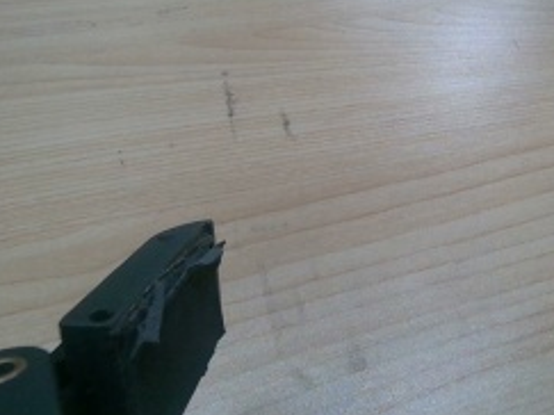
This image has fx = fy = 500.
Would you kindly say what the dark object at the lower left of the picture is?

It appears to be part of a gripper, with a torn black covering on its side.

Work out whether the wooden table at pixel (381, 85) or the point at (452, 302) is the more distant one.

the wooden table at pixel (381, 85)

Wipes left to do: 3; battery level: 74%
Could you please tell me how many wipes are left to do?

3 wipes

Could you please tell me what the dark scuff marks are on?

On the wood-grain surface.

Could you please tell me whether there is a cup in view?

No, there is no cup in view.

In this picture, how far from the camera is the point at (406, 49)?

9.1 inches

